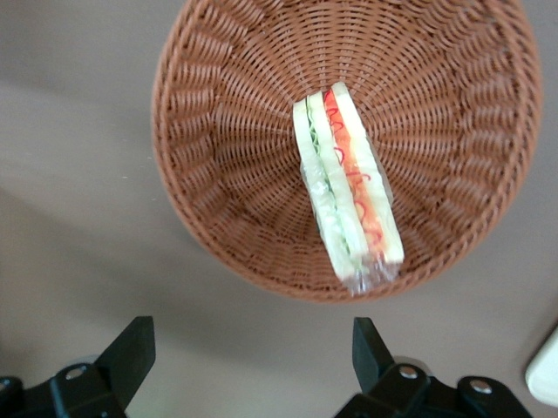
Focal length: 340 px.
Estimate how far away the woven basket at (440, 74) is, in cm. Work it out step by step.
Real size ≈ 28.9 cm
Opposite edges: (155, 151), (533, 151)
Size in pixels = 533 - 155 = 378 px
Distance from the camera = focal length · real size / size in pixels = 340 · 28.9 / 378 = 26.0 cm
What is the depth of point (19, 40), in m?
0.307
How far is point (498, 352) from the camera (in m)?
0.377
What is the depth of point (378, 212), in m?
0.223
